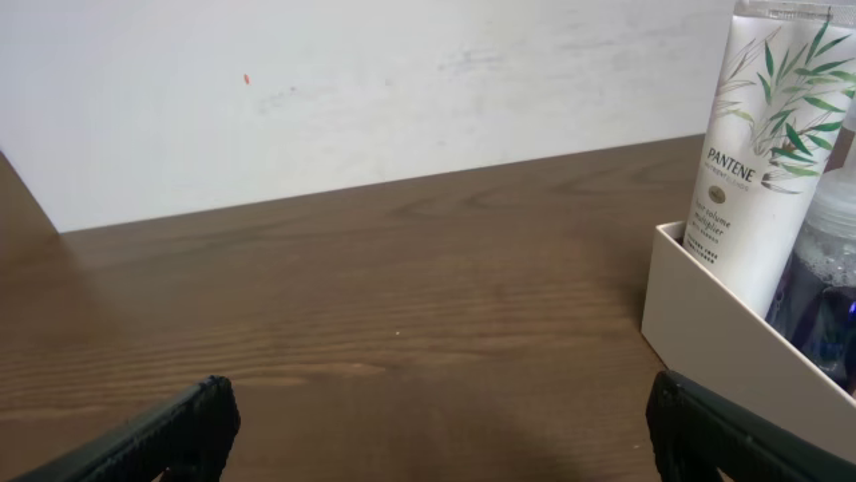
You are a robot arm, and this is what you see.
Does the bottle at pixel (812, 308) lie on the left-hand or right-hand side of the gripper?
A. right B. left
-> A.
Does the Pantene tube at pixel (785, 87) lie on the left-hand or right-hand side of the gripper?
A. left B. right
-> B.
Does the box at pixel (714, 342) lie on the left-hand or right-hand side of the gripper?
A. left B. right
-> B.
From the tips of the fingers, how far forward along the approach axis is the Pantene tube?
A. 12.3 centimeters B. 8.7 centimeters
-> A.
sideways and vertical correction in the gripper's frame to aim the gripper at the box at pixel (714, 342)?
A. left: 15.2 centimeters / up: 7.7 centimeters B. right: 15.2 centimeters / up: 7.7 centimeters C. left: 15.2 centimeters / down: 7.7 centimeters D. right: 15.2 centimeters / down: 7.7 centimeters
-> D.
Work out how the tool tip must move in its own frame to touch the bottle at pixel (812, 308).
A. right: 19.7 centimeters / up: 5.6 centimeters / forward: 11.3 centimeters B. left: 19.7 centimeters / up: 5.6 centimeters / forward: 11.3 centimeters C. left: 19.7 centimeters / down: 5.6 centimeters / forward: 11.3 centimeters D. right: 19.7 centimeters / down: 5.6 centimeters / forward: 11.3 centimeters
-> D.
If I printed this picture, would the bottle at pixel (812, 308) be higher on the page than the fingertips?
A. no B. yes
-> B.
